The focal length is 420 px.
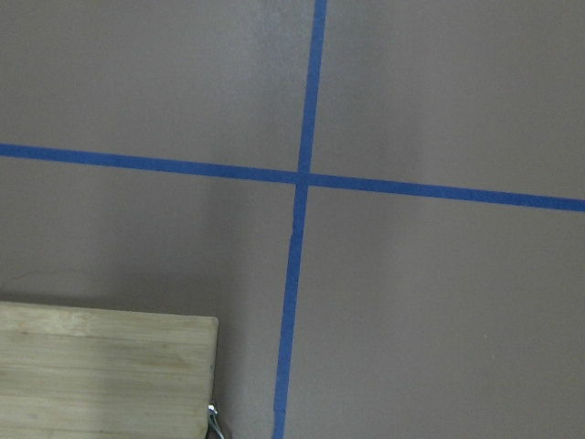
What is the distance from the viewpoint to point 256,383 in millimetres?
333

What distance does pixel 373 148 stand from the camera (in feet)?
1.155

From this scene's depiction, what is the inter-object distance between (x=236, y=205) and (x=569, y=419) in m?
0.322

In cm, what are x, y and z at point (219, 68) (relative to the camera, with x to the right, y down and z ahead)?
(-6.1, -12.5, 35.2)

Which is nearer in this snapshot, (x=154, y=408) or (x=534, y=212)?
(x=154, y=408)

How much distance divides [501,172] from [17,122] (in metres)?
0.400

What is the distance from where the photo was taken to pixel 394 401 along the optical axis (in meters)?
0.337

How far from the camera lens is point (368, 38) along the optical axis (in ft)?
1.178

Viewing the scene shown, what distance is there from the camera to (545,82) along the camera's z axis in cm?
36.3

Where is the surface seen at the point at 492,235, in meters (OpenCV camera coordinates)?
(0.165, 0.014, 0.350)

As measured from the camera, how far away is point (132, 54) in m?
0.349

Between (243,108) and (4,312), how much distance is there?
9.38 inches

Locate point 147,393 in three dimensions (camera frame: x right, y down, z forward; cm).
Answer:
(-10.7, 12.9, 31.1)

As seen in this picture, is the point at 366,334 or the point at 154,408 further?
the point at 366,334

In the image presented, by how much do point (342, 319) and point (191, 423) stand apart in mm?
137

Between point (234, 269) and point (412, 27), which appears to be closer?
point (234, 269)

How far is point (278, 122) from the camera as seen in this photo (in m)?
0.350

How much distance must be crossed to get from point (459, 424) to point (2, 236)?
0.393 metres

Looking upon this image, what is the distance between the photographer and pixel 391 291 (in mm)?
344

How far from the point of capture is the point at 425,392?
0.338 m

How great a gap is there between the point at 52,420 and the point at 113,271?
0.114m
